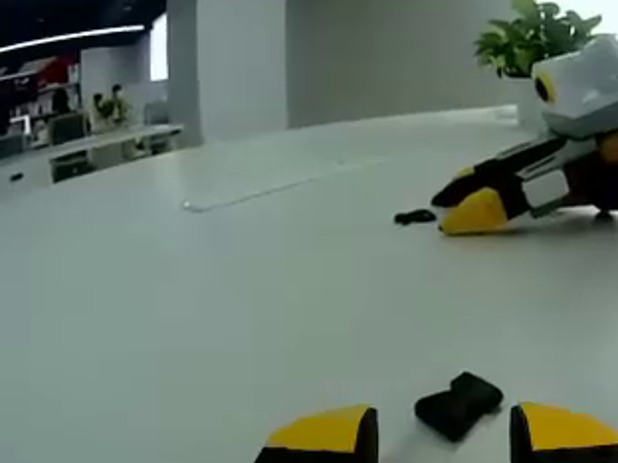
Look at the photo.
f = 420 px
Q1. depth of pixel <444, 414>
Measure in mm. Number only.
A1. 131

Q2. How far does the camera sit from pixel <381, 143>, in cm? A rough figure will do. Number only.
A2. 75

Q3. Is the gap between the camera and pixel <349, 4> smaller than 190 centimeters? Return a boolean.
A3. false

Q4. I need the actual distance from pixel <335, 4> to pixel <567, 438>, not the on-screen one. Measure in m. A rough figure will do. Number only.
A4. 3.69

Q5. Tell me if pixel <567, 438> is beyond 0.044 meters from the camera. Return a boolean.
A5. true

